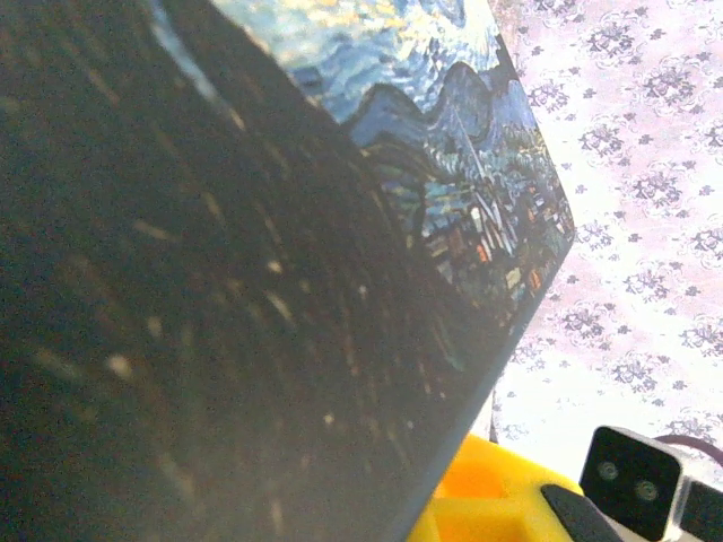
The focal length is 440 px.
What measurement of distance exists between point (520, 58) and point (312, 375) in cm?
61.2

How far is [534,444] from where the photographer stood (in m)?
0.59

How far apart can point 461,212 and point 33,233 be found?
0.06 metres

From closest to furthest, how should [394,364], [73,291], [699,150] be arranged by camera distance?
[73,291], [394,364], [699,150]

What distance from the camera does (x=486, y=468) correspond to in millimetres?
68

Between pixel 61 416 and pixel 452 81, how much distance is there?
0.255 feet

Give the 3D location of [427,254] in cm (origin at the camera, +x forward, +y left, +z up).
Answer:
(7.0, -1.1, 0.3)

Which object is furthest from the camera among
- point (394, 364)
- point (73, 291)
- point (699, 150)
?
point (699, 150)

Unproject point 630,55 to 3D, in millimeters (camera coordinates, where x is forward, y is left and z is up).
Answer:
(497, -308, 244)

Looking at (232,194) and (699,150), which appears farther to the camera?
(699,150)

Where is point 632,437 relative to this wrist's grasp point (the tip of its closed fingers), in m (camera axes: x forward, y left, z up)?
(0.096, -0.116, -0.037)

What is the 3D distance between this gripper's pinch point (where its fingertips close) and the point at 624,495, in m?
0.16

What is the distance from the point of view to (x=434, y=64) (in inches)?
3.07

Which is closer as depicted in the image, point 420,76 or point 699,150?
point 420,76

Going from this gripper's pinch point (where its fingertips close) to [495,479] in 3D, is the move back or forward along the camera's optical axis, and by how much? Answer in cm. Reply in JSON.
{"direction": "back", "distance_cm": 2.8}

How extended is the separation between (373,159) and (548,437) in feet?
2.04

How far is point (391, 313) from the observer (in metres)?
0.06

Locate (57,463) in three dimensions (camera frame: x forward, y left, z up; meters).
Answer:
(0.035, 0.024, -0.015)

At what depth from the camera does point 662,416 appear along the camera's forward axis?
0.52 metres

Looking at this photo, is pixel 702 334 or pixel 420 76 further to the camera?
pixel 702 334

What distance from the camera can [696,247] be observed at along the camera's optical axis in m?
0.48

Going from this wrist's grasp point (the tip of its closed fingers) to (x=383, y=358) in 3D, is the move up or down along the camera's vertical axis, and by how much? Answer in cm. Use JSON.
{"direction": "up", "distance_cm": 2.3}

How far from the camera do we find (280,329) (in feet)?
0.16

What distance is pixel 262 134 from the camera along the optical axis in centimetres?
5.2

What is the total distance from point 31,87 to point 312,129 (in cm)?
3.0

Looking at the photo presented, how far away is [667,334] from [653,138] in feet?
0.74

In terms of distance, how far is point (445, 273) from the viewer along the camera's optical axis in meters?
0.07
